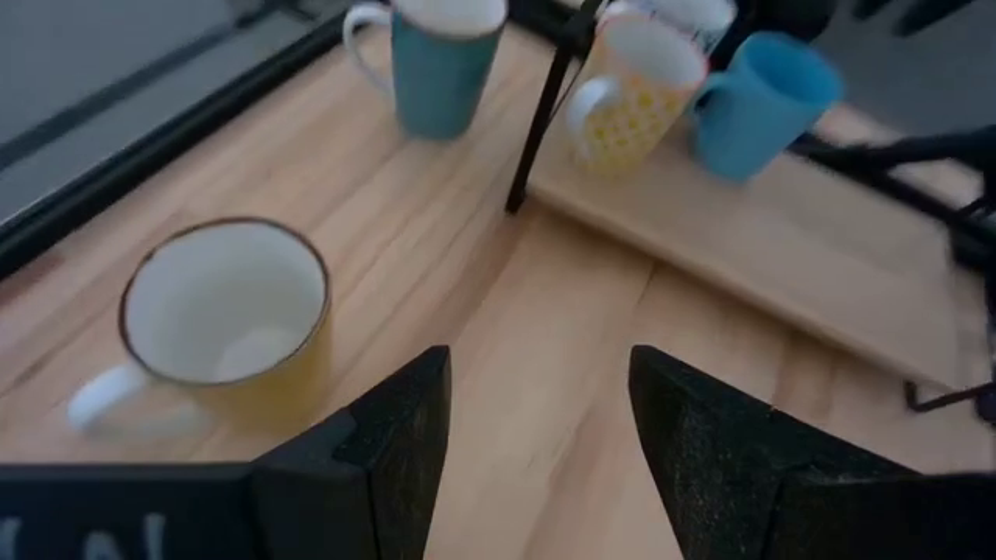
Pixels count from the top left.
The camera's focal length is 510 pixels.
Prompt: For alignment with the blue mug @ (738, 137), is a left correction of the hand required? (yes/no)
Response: No

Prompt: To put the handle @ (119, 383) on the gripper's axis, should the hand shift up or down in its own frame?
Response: Down

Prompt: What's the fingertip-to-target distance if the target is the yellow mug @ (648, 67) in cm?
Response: 34.6cm

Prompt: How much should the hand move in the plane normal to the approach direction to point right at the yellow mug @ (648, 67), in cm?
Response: Right by 10.1cm; up by 8.1cm

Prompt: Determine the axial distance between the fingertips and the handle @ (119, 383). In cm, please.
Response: 10.1cm

